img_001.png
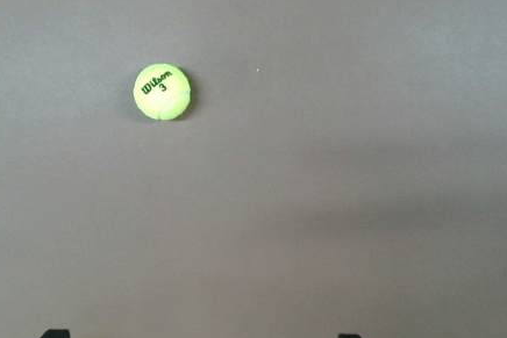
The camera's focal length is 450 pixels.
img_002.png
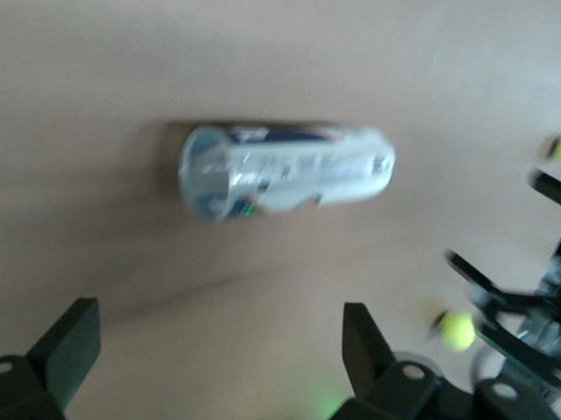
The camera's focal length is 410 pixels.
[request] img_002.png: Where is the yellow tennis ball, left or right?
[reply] right
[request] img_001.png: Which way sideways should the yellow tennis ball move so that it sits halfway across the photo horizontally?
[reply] right
